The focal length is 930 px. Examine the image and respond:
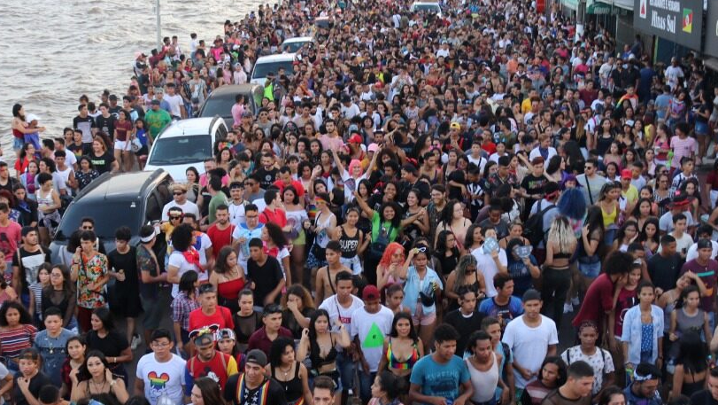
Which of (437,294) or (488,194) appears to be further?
(488,194)

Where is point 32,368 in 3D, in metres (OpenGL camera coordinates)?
(-2.26, -1.14, -6.48)

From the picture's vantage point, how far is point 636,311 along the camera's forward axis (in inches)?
283

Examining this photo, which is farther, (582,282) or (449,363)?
(582,282)

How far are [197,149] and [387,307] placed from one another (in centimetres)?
697

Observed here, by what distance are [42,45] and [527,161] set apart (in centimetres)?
4914

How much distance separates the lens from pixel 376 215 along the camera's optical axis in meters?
9.47

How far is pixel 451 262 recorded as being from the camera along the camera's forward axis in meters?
8.58

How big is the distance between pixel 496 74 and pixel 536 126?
586 centimetres

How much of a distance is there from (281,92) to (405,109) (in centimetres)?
443

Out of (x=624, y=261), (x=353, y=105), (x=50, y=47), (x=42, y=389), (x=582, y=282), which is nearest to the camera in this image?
(x=42, y=389)

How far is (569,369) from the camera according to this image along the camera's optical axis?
238 inches

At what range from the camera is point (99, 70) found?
44044 mm

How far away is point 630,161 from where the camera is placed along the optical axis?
10712mm

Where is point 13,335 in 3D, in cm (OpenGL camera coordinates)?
(-270, -103, -732)

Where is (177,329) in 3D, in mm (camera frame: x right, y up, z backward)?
(-1576, -1097, -8123)

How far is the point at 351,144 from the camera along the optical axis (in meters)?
13.0

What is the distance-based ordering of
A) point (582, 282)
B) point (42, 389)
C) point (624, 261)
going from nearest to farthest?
point (42, 389), point (624, 261), point (582, 282)

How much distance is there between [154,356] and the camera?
6.61m

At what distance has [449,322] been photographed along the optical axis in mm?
7224

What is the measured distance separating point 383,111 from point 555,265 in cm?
701

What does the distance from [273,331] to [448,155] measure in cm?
577

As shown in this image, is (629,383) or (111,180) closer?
(629,383)
